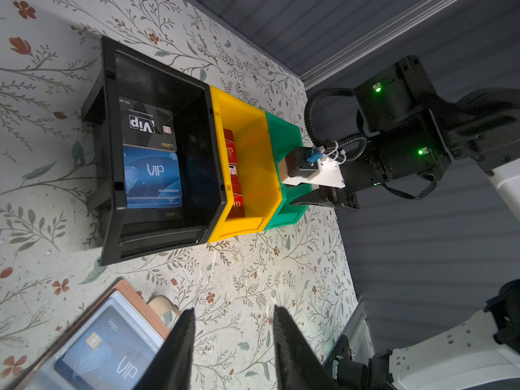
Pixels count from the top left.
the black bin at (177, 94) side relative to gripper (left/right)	left
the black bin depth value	26cm
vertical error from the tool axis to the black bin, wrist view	7cm up
